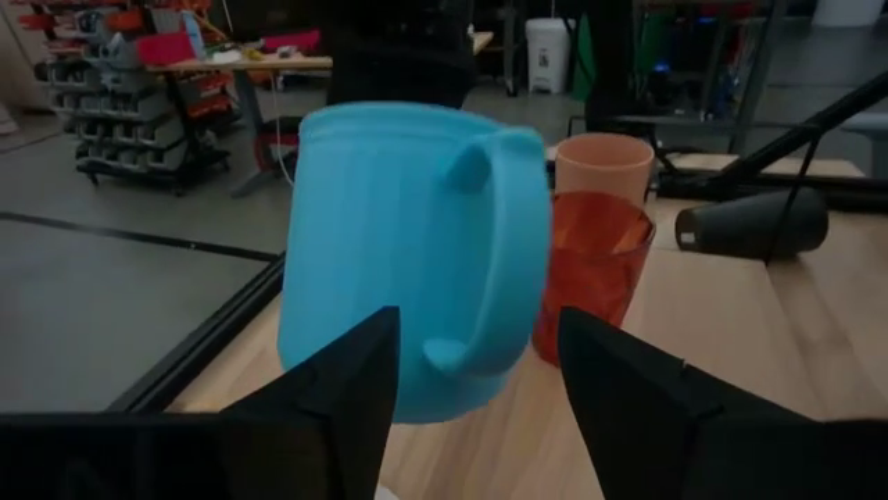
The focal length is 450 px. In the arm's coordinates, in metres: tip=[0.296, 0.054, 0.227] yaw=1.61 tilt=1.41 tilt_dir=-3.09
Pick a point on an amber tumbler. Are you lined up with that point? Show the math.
Amber tumbler: at (602, 228)
Where the gripper would land if lowered straight down: (488, 332)
Error right in the image ≈ 0.102 m
Error up in the image ≈ 0.217 m
Image right, in the arm's axes = (cos(yaw), sin(yaw)) = (cos(1.61), sin(1.61)) = (-0.039, 0.999)
Image up, in the arm's axes = (-sin(yaw), cos(yaw)) = (-0.999, -0.039)
Move = error right · image right + error up · image up = 0.102 · (-0.039, 0.999) + 0.217 · (-0.999, -0.039) = (-0.221, 0.093) m
New position = tip + move = (0.296, 0.054) + (-0.221, 0.093) = (0.075, 0.147) m
Length of the move = √((-0.221)² + 0.093²) = 0.240 m
Lined up (within 0.02 m)? 0.240 ≥ 0.02, so no
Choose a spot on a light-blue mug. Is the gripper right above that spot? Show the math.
Light-blue mug: at (421, 222)
Where the gripper would land if lowered straight down: (488, 332)
Error right in the image ≈ -0.015 m
Error up in the image ≈ 0.020 m
Image right, in the arm's axes = (cos(yaw), sin(yaw)) = (cos(1.61), sin(1.61)) = (-0.039, 0.999)
Image up, in the arm's axes = (-sin(yaw), cos(yaw)) = (-0.999, -0.039)
Move = error right · image right + error up · image up = -0.015 · (-0.039, 0.999) + 0.020 · (-0.999, -0.039) = (-0.019, -0.016) m
New position = tip + move = (0.296, 0.054) + (-0.019, -0.016) = (0.277, 0.038) m
Length of the move = √((-0.019)² + (-0.016)²) = 0.025 m
Lined up (within 0.02 m)? 0.025 ≥ 0.02, so no
